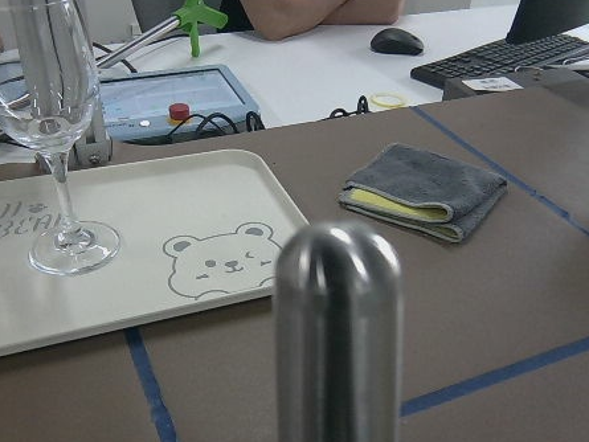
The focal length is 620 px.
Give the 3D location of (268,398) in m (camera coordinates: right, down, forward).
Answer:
(-0.016, 0.109, 0.373)

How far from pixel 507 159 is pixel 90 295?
444mm

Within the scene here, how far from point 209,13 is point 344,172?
0.701 meters

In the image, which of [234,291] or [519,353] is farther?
[234,291]

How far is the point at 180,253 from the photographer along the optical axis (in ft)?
1.616

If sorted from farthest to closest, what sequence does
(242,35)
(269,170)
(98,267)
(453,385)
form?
(242,35) → (269,170) → (98,267) → (453,385)

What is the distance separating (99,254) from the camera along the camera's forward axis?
48.3 centimetres

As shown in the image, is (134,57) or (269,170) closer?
(269,170)

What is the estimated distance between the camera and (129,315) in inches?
16.81

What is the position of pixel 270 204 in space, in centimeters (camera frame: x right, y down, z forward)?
(-2.2, -1.5, 55.8)

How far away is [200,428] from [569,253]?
338 mm

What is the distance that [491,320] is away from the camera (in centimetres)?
44.0

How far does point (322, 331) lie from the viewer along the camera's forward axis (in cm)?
10.0

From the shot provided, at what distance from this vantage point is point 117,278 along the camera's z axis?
0.463 m

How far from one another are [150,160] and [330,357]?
524mm

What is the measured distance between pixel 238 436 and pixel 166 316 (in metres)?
0.109

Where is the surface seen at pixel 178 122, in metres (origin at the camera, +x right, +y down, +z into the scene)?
(-0.164, -0.139, 0.873)

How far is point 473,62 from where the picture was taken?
1.178 m

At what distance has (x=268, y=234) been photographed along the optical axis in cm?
51.7

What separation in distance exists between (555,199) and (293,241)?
53.9 centimetres

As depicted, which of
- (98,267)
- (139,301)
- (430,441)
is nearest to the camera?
(430,441)

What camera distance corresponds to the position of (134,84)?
101.4 cm

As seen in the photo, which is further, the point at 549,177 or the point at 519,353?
the point at 549,177
